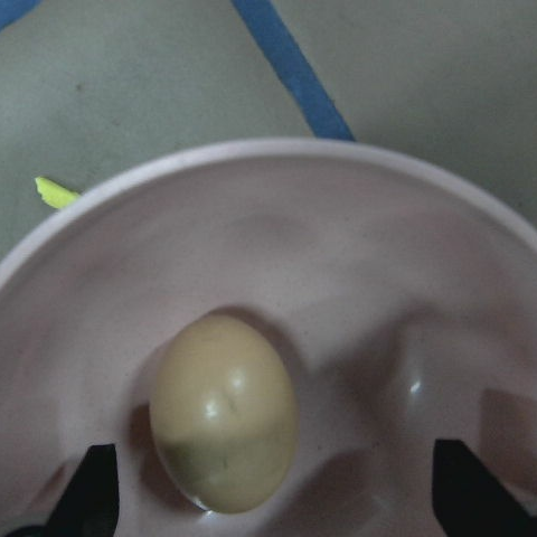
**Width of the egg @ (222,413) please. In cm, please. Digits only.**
4.2

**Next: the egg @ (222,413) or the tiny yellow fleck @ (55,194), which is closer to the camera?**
egg

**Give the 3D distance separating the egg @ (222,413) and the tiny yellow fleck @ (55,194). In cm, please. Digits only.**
8.6

